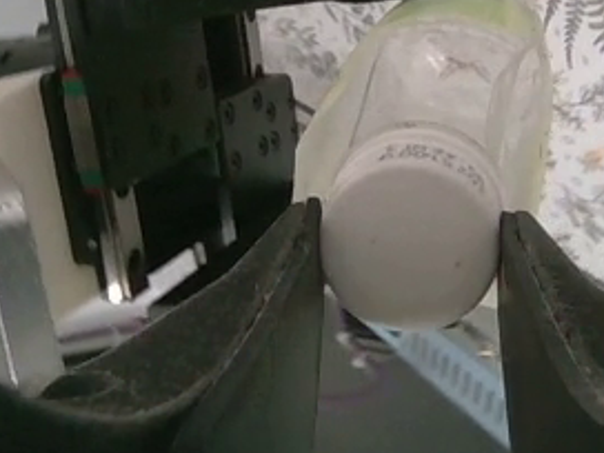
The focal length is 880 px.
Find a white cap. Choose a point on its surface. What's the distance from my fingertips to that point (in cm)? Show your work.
Where the fingertips would meet: at (413, 222), depth ≈ 14.9 cm
White cap: at (411, 212), depth ≈ 14.3 cm
Ahead = object depth - fingertip depth = 14.3 - 14.9 = -0.6 cm
Right of the fingertips ≈ 0.0 cm
Down from the fingertips ≈ -0.2 cm
Distance = √(ahead² + right² + down²) = √((-0.6)² + 0.0² + (-0.2)²) = 0.6 cm
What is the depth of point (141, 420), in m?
0.053
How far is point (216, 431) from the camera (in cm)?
7.0
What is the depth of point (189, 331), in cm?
8.9
